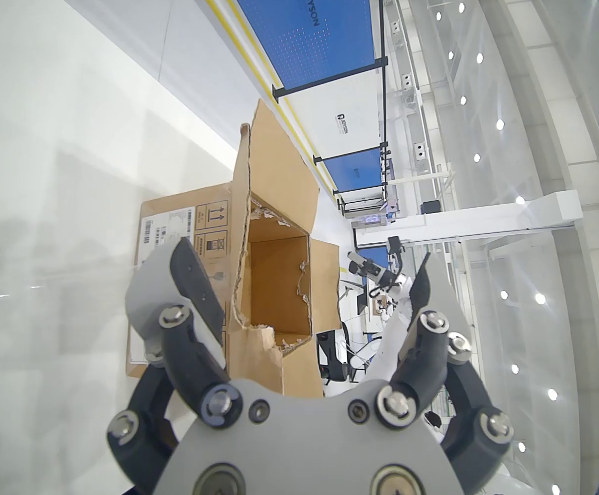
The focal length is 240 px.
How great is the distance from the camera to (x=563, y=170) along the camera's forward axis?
154.39 inches

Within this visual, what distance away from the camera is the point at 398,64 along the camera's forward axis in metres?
5.47

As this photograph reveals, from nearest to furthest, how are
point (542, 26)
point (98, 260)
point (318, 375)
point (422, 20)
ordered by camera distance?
point (98, 260), point (318, 375), point (542, 26), point (422, 20)

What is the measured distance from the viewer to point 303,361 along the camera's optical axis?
44.3cm

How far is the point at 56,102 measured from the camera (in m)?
0.26

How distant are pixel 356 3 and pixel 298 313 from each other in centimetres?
220.7

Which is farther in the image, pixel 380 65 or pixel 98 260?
pixel 380 65

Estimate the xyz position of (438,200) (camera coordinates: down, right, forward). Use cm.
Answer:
(-115.4, 341.7, 559.7)

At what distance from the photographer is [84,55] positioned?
283 mm

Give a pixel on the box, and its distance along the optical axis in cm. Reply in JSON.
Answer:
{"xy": [264, 274], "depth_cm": 59.3}

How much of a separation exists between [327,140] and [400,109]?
3839 mm

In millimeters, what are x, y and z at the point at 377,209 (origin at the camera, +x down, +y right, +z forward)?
(-914, 1875, 5585)

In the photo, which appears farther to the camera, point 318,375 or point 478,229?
point 478,229

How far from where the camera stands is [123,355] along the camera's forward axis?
30.3cm

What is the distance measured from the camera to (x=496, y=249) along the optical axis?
219.03 inches

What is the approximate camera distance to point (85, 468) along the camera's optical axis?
241 mm

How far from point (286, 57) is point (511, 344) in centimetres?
724.2

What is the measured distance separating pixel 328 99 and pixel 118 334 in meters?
2.86
